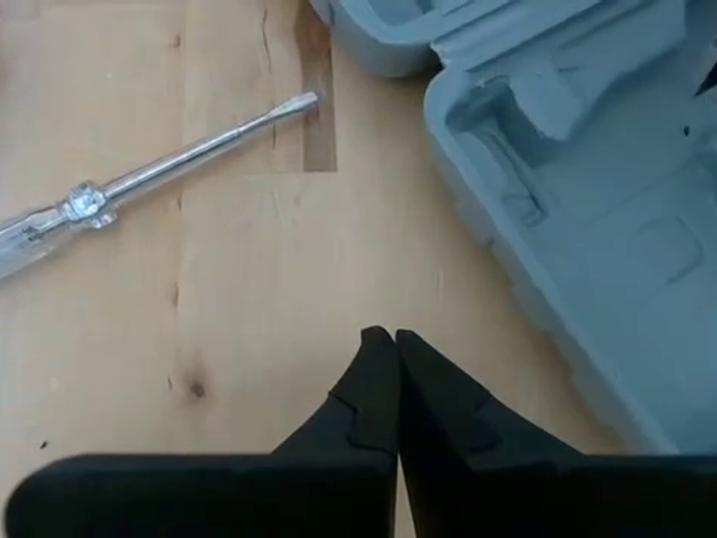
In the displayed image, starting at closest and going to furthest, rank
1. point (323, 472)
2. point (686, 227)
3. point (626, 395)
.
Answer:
point (323, 472) < point (626, 395) < point (686, 227)

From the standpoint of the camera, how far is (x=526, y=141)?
13.5 centimetres

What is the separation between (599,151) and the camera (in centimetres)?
13.8

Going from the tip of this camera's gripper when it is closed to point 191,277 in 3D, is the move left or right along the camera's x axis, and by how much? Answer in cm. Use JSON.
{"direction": "left", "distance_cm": 5.4}

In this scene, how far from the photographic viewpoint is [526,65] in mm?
131

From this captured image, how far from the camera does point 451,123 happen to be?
0.424 ft

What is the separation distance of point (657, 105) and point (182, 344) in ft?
0.48

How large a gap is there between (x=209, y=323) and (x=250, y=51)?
83 millimetres

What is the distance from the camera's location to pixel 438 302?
0.13 m

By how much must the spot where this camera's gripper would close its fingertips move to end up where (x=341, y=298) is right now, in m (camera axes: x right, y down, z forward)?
(-0.014, -0.012, 0.021)

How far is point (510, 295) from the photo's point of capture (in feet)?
0.44

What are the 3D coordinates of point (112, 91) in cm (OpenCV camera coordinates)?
(-7.2, -5.2, 14.0)

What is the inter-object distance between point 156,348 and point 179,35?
94 mm

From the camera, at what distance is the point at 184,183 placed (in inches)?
5.31

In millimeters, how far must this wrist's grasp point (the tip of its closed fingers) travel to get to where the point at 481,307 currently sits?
35

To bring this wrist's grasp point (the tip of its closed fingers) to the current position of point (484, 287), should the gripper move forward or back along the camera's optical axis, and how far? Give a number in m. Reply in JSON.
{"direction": "forward", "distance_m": 0.025}

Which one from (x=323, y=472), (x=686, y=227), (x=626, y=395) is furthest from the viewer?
(x=686, y=227)

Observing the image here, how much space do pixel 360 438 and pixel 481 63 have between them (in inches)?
4.14

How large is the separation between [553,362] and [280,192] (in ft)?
0.29

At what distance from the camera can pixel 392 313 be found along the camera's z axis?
0.13 m

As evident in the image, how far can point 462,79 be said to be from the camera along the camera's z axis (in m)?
0.13

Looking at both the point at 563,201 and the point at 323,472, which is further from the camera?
the point at 563,201

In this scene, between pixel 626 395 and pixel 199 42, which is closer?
pixel 626 395

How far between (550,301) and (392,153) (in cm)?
6.1

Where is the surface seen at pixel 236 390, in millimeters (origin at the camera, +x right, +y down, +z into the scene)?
(-31, 31, 122)

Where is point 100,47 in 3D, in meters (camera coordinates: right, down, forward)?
(-0.077, -0.066, 0.143)

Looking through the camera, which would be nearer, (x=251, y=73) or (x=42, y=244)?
(x=42, y=244)
